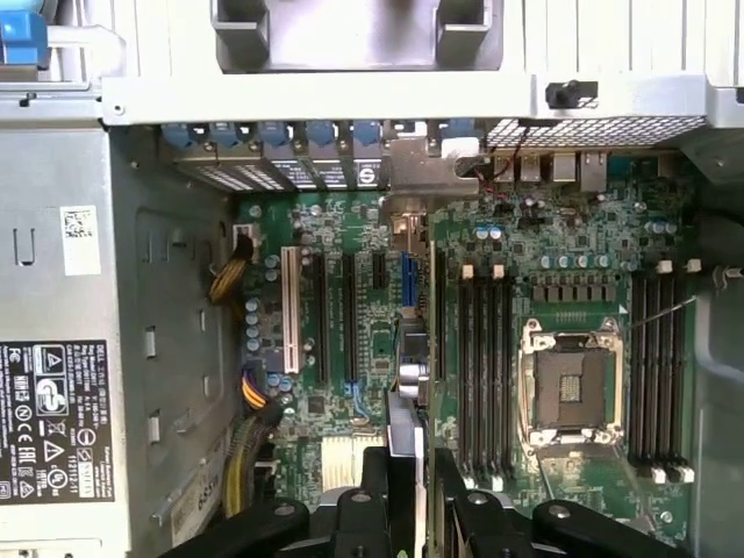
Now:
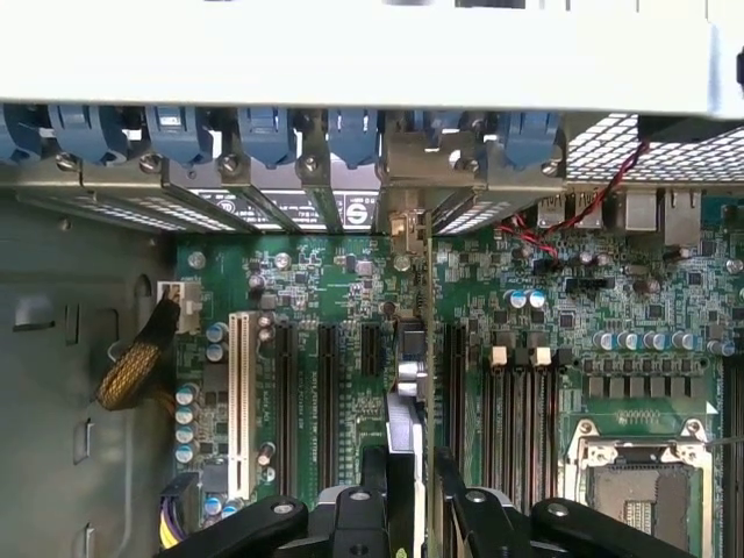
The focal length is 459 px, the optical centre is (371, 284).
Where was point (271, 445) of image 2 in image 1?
[311, 340]
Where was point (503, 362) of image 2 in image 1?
[471, 275]
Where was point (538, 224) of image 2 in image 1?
[495, 180]
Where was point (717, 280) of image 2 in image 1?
[628, 217]
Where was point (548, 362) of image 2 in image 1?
[502, 275]
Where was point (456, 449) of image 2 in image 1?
[439, 340]
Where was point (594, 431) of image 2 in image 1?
[538, 327]
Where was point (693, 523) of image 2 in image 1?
[609, 390]
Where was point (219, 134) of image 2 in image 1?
[291, 128]
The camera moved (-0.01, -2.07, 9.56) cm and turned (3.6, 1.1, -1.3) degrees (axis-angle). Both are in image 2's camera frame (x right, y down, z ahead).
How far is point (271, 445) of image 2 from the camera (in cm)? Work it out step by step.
In image 1: (311, 340)
Lens distortion: small
Corrected for the turn = (311, 340) rotated by (-3.6, -1.1, 1.3) degrees = (300, 368)
Parallax in y = 368 - 445 = -77 px
Pixels from centre = 368 - 284 = 84 px
Depth = (focal length * move down - pixels from centre * move ahead) / parallax = (459 * (-2.07) - 84 * 9.56) / (-77) = (-950.13 - 803.04) / (-77) = -1753.17 / (-77) = 22.8 cm
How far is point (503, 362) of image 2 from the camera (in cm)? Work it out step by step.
In image 1: (471, 275)
Lens distortion: small
Corrected for the turn = (471, 275) rotated by (-3.6, -1.1, 1.3) degrees = (462, 306)
Parallax in y = 306 - 362 = -56 px
Pixels from centre = 306 - 284 = 22 px
Depth = (focal length * move down - pixels from centre * move ahead) / parallax = (459 * (-2.07) - 22 * 9.56) / (-56) = (-950.13 - 210.32) / (-56) = -1160.45 / (-56) = 20.7 cm
